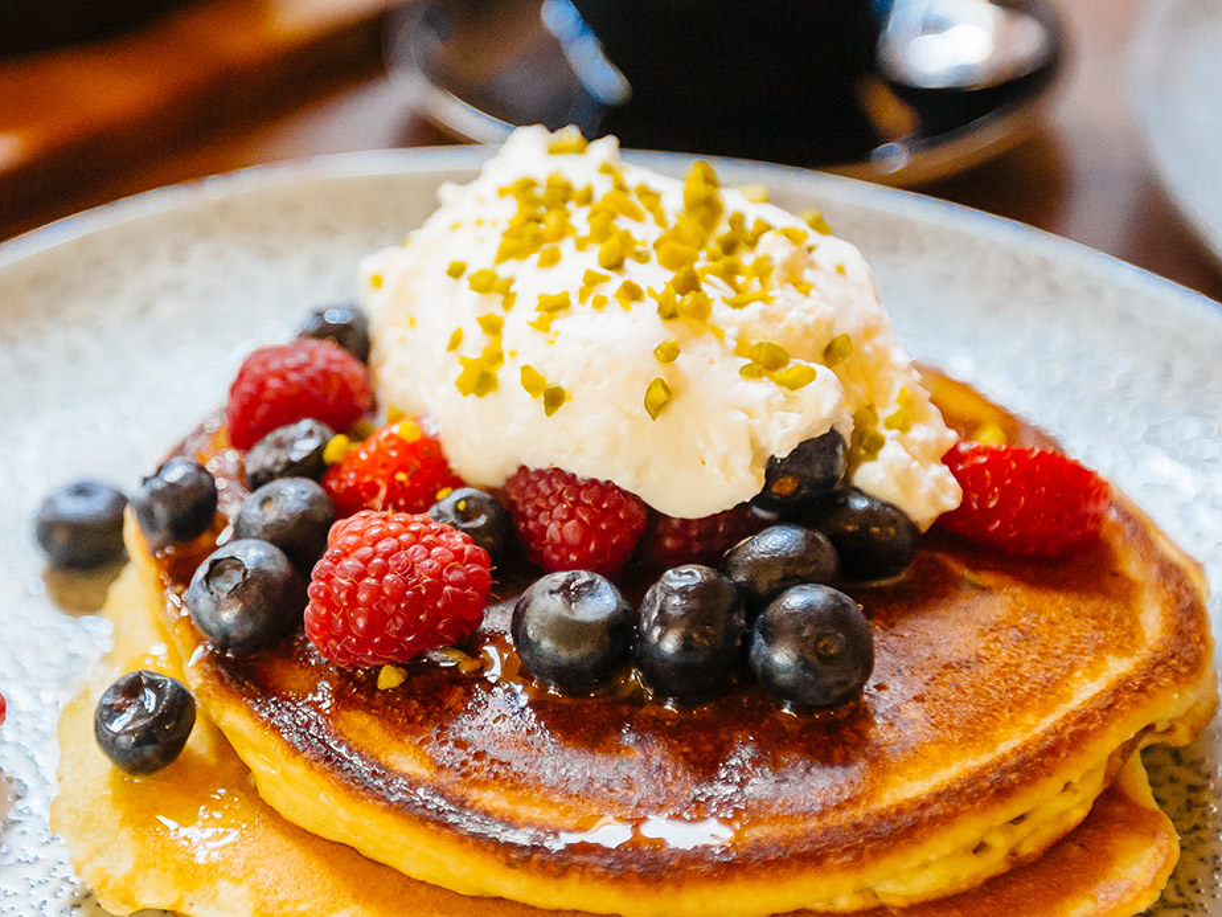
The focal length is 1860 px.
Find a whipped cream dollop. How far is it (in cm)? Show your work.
Pixel: (643, 335)
Edge pixels: (363, 266), (950, 430)
Size in pixels = √((950 − 363)² + (430 − 266)²) = 609 px
Actual size ≈ 8.0 cm
Depth = focal length × actual size / size in pixels = 1860 × 8.0 / 609 = 24.4 cm
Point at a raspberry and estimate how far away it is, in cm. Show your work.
Pixel: (394, 589)
Edge pixels: (302, 615), (489, 560)
Size in pixels = √((489 − 302)² + (615 − 560)²) = 195 px
Actual size ≈ 2.3 cm
Depth = focal length × actual size / size in pixels = 1860 × 2.3 / 195 = 21.9 cm
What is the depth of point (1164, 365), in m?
0.278
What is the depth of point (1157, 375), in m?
0.278
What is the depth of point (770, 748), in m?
0.215
